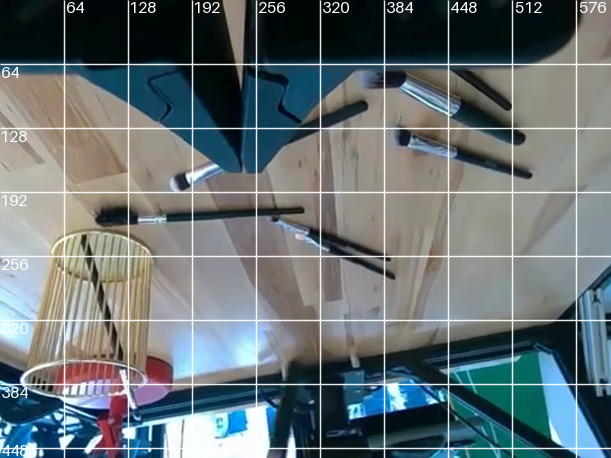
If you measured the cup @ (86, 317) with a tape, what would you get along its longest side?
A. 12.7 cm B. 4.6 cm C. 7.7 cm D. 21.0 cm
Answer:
A. 12.7 cm
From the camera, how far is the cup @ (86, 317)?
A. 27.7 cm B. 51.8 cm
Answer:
A. 27.7 cm
